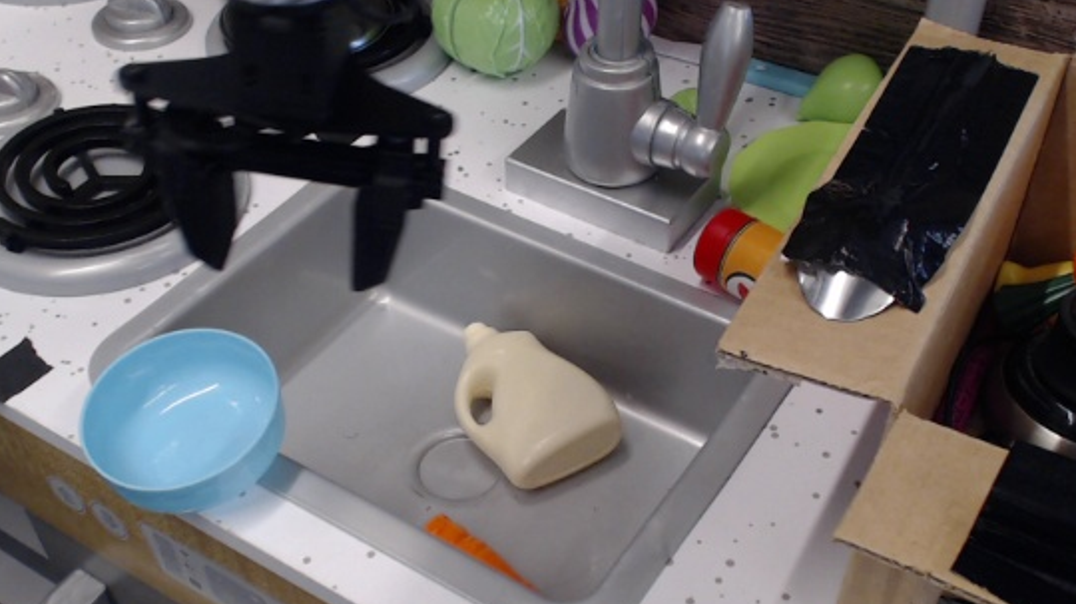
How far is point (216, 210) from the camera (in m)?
0.407
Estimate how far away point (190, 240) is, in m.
0.406
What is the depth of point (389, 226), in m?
0.394
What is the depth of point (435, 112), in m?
0.382
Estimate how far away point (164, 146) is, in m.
0.377
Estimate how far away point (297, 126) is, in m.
0.370
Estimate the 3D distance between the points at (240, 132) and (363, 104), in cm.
4.3
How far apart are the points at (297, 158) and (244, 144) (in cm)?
1.7
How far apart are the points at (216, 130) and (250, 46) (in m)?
0.046
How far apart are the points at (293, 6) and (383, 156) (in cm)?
6.3
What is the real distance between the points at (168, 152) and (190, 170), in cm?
0.9
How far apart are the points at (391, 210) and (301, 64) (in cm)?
5.5
